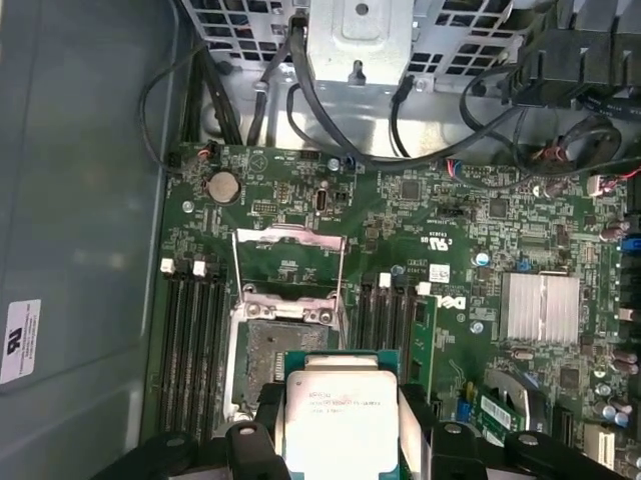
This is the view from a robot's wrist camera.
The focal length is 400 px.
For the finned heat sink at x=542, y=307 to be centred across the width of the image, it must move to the left.
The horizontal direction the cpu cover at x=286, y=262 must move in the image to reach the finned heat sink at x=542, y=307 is right.
